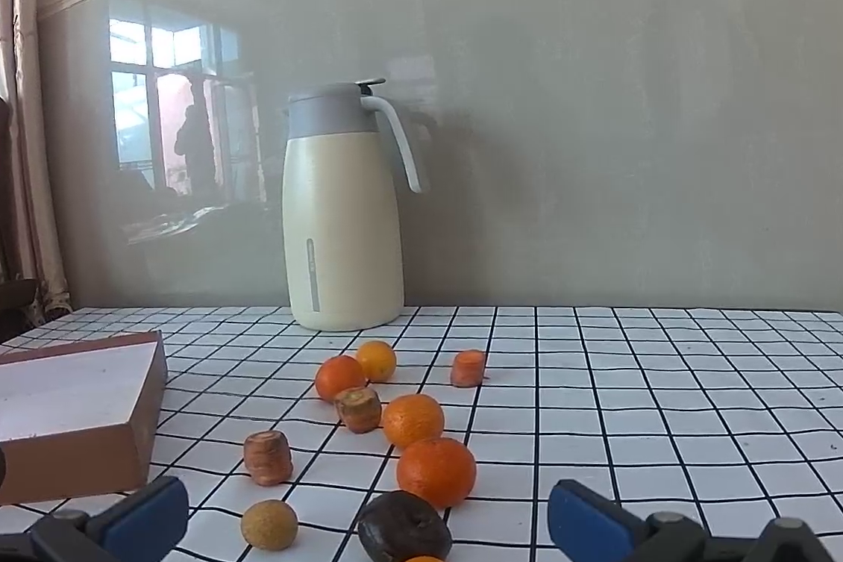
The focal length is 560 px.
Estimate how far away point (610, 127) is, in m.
0.591
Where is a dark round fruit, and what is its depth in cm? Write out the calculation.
Pixel: (402, 527)
Edge pixels: (359, 539), (441, 519)
Size in pixels = sqrt((441 - 359)**2 + (539 - 519)**2) = 84 px
True size ~ 3.9 cm
Depth = focal length * true size / size in pixels = 560 * 3.9 / 84 = 26.0 cm
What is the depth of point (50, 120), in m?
0.797
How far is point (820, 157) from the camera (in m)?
0.512
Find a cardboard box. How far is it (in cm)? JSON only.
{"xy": [74, 412], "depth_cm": 44.2}
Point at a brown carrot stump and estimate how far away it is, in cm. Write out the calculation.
Pixel: (265, 449)
Edge pixels: (263, 432), (272, 485)
Size in pixels = sqrt((272 - 263)**2 + (485 - 432)**2) = 54 px
True size ~ 3.3 cm
Depth = focal length * true size / size in pixels = 560 * 3.3 / 54 = 34.2 cm
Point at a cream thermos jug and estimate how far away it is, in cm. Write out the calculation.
Pixel: (344, 267)
Edge pixels: (352, 83), (352, 329)
Size in pixels = 329 - 83 = 246 px
True size ~ 27.0 cm
Depth = focal length * true size / size in pixels = 560 * 27.0 / 246 = 61.5 cm
